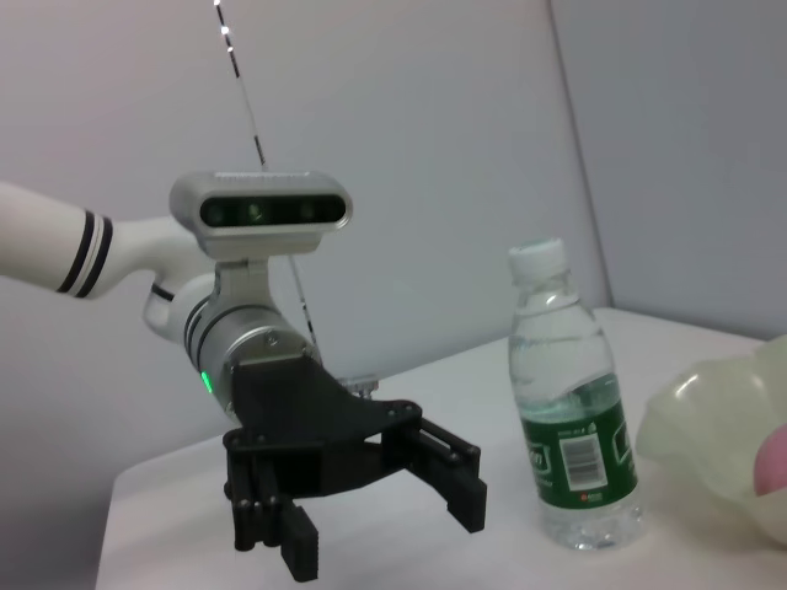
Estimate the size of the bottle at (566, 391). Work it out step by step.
Physical size ≈ 17.8 cm
Endpoints: (534, 244), (601, 548)
Size in pixels = √((601 - 534)² + (548 - 244)²) = 311 px
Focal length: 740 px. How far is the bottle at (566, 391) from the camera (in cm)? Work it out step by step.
Depth = focal length · physical size / size in pixels = 740 · 17.8 / 311 = 42.4 cm
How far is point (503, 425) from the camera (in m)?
0.642
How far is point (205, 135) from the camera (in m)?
0.797
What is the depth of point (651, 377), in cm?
66.6
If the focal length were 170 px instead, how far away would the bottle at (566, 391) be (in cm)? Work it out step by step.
Depth = focal length · physical size / size in pixels = 170 · 17.8 / 311 = 9.7 cm
